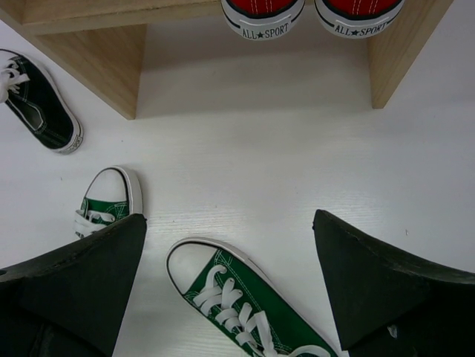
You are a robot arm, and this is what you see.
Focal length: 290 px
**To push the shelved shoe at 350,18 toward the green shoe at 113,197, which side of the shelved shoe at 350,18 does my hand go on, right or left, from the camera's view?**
Right.

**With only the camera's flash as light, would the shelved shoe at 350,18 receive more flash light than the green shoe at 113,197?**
Yes.

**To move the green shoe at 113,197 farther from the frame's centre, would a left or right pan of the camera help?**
Right.

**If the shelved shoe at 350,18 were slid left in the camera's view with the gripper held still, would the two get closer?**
Yes.

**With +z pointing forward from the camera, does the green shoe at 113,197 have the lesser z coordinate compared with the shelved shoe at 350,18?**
No.

